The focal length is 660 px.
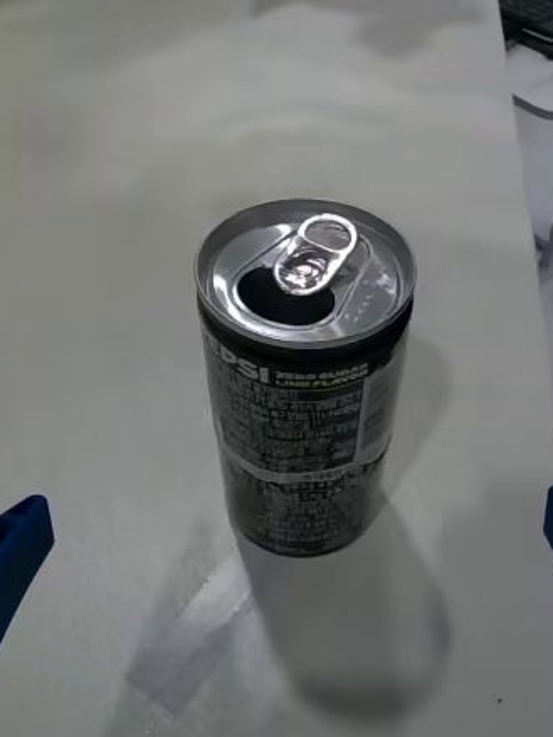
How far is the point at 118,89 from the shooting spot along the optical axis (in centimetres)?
43.1

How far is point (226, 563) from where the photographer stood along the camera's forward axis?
0.717ft

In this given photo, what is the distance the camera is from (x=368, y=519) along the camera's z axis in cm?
22.1

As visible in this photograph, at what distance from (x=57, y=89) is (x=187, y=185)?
0.15 metres

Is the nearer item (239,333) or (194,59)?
(239,333)

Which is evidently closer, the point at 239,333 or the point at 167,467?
the point at 239,333

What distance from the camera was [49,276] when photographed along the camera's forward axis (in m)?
0.31

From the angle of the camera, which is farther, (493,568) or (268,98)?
(268,98)

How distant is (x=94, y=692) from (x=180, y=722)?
26 millimetres

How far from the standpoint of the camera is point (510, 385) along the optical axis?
0.26 m

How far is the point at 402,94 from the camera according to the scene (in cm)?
42.3

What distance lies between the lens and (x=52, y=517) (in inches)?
9.07

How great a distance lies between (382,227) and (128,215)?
209 mm

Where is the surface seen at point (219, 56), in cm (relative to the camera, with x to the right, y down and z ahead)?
(-4.1, -22.6, 46.5)

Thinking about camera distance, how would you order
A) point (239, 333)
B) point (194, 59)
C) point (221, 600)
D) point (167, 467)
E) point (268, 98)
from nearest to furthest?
point (239, 333), point (221, 600), point (167, 467), point (268, 98), point (194, 59)

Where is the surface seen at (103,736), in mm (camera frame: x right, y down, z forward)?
(-47, 100, 187)

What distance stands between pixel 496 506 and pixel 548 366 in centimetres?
7.2

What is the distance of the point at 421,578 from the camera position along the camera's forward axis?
0.21m

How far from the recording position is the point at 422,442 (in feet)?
0.81

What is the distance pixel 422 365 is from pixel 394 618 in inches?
4.12

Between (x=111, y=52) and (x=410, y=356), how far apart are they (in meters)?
0.35

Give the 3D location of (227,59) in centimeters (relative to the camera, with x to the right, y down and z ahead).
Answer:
(-3.5, -22.2, 46.1)

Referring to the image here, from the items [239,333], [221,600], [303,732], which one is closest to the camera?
[239,333]
